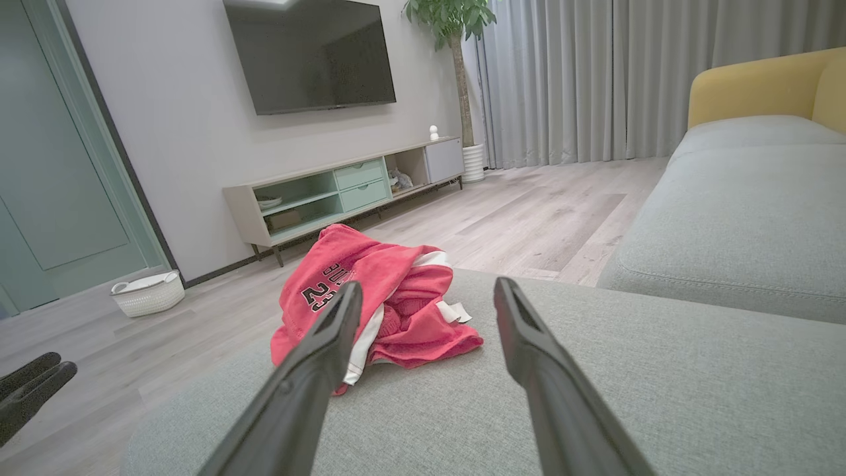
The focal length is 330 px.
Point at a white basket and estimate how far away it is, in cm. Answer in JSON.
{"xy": [149, 291], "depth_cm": 161.8}
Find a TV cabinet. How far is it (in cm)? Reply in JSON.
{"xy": [344, 192], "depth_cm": 221.7}
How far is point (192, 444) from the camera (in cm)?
31.1
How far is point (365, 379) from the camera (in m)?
0.323
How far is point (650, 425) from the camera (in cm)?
21.5
